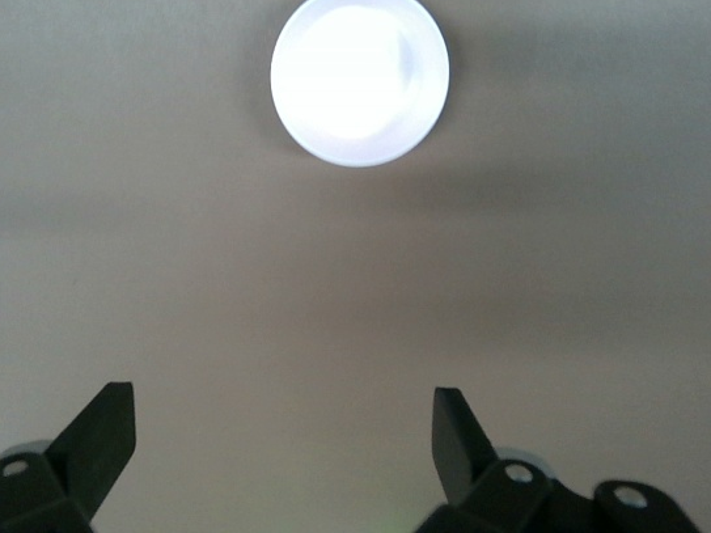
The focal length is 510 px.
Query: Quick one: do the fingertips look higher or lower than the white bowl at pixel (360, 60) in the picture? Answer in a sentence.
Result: In the picture, the fingertips appear lower than the white bowl at pixel (360, 60).
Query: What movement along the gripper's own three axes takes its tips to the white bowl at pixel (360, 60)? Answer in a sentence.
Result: Getting the fingertips onto the white bowl requires moving 0.042 meters right, 0.163 meters up and 0.221 meters forward.
